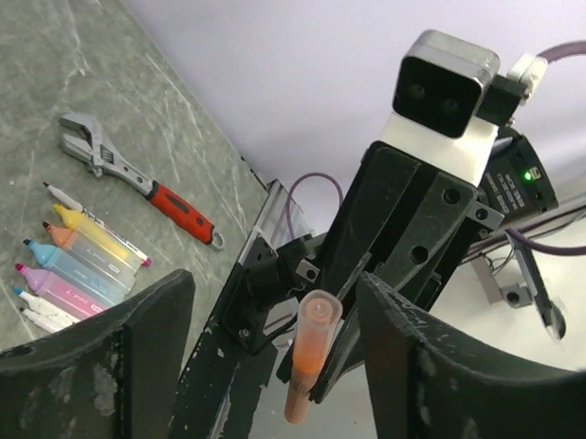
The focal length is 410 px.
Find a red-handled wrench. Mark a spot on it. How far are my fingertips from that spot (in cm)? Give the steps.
Where the fingertips would meet: at (274, 278), depth ~ 14.9 cm
Red-handled wrench: at (92, 149), depth ~ 44.6 cm
Ahead = object depth - fingertip depth = 44.6 - 14.9 = 29.7 cm
Right of the fingertips ~ -21.1 cm
Down from the fingertips ~ -10.6 cm
Total distance = sqrt(ahead**2 + right**2 + down**2) = sqrt(29.7**2 + (-21.1)**2 + (-10.6)**2) = 37.9 cm
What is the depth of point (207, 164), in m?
0.65
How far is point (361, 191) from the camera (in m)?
0.20
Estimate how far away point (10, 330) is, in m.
0.32
